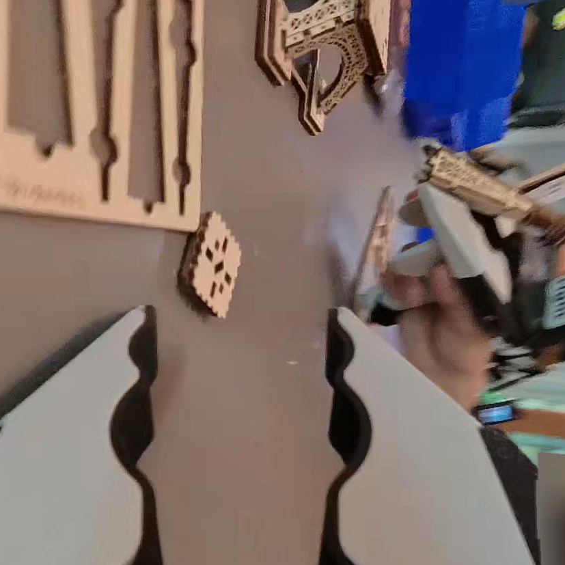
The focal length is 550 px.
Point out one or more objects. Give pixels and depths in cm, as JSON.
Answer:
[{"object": "small square wooden plate", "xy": [212, 264], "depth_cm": 17.9}]

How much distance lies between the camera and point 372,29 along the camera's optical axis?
237 mm

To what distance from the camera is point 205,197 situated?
18.7 centimetres

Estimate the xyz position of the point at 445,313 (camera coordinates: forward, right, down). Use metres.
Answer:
(0.398, 0.114, 0.025)

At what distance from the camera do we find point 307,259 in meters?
0.30

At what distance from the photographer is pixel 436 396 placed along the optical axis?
10.3cm

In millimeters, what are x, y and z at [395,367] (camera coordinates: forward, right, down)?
(111, 22, 18)

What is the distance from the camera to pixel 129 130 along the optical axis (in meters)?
0.14

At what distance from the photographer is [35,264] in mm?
112

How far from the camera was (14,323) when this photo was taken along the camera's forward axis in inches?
4.19

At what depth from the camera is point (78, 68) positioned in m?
0.12

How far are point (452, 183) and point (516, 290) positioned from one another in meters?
0.10
